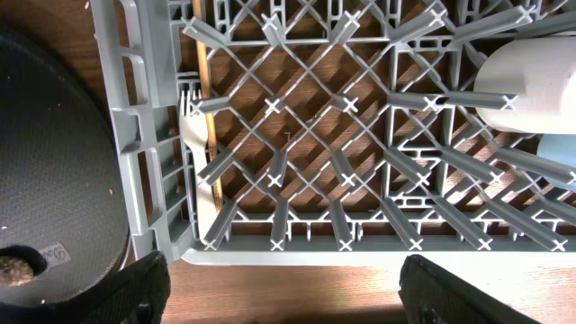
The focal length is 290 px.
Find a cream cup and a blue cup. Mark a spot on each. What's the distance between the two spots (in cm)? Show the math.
Cream cup: at (531, 85), depth ≈ 19.7 cm
Blue cup: at (561, 148), depth ≈ 24.6 cm
Gap in the image plane ≈ 7.8 cm
Depth gap = 24.6 - 19.7 = 4.9 cm
Straight-line distance = sqrt(gap in the image plane^2 + depth gap^2) = sqrt(7.8^2 + 4.9^2) = 9.2 cm
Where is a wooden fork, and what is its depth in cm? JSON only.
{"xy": [194, 135], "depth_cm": 27.9}
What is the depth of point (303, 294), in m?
0.348
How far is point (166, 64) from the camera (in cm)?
25.7
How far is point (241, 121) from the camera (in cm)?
28.3
